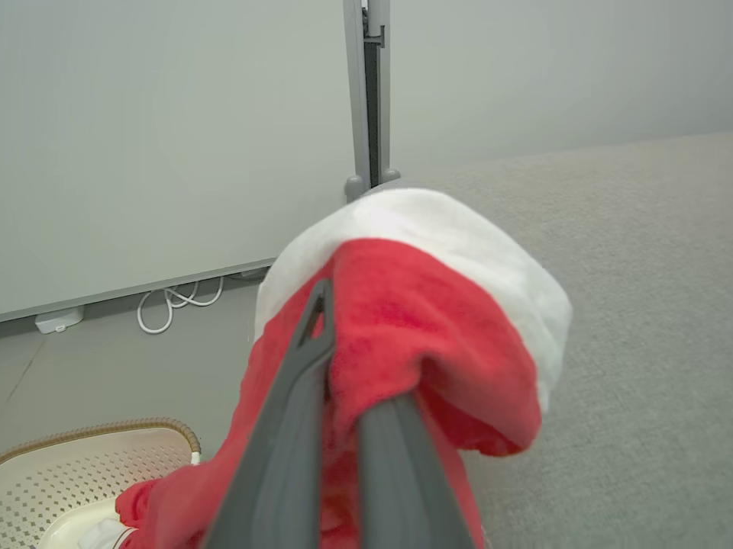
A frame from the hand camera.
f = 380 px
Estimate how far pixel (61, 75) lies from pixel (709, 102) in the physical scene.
51.1 inches
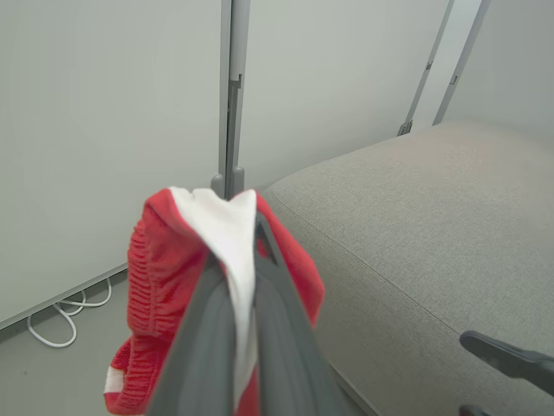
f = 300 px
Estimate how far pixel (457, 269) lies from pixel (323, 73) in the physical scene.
27.4 inches
